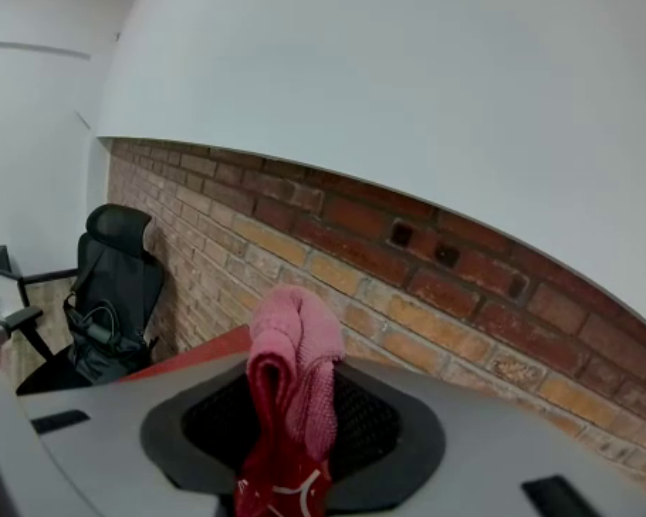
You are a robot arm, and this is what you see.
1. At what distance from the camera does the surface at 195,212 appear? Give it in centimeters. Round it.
I'd estimate 60 cm.
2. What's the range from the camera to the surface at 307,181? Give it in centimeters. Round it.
Depth: 40 cm.
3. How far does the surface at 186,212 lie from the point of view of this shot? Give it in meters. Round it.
The depth is 0.63 m.
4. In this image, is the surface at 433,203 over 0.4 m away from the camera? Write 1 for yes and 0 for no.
0
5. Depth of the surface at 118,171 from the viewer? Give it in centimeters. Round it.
About 106 cm from the camera.
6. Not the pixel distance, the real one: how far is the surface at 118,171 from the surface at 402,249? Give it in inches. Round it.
Best guess: 72 in.
